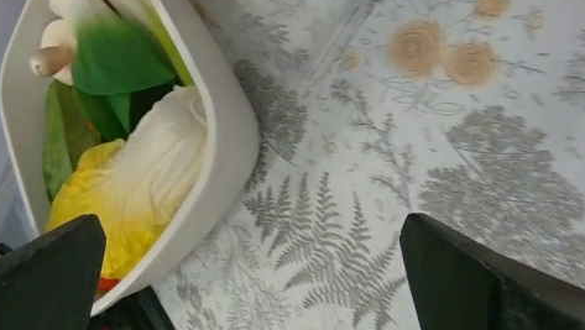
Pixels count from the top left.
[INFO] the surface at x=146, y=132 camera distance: 40 centimetres
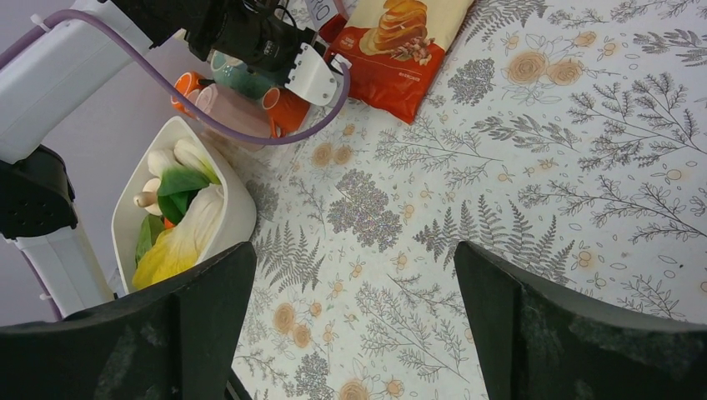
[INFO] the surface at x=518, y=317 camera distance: 9 centimetres
